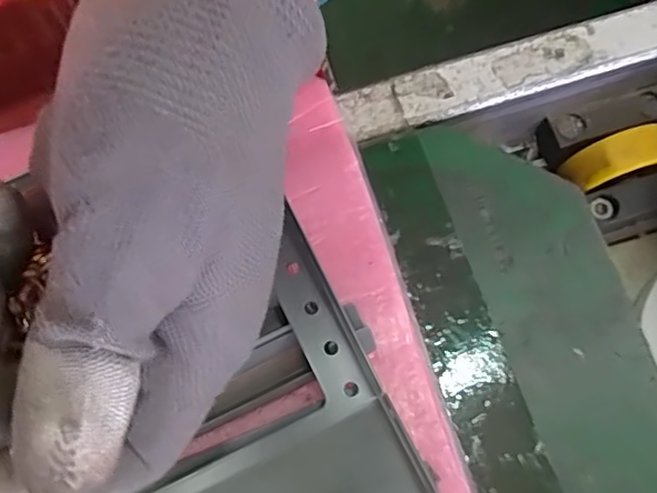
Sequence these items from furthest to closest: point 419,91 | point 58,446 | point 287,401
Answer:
point 419,91
point 287,401
point 58,446

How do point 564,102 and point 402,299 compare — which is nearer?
point 402,299

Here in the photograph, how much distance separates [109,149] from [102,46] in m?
0.021

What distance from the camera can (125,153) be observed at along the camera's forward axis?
12.6 centimetres

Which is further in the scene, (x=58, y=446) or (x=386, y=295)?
(x=386, y=295)

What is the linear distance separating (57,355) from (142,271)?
0.025 m

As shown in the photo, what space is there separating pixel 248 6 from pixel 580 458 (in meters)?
0.169

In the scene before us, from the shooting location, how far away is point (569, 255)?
0.226 metres

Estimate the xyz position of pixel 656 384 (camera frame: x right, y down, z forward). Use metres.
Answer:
(0.111, 0.047, 0.214)

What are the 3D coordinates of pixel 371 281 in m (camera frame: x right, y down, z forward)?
(0.015, 0.012, 0.218)

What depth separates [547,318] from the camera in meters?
0.220

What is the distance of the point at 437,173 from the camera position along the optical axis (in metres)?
0.234

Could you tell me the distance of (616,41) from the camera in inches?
9.97

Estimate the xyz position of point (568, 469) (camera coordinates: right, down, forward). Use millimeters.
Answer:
(79, 73, 205)

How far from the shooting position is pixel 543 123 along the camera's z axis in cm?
28.2

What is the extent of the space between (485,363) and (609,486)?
56 millimetres

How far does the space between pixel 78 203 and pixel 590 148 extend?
212 millimetres

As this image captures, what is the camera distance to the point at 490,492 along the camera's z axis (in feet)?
0.667

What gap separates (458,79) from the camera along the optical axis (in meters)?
0.250

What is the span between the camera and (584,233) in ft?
0.753

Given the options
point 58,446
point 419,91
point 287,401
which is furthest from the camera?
point 419,91

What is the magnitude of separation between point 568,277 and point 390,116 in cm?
8.8

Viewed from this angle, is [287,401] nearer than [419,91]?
Yes
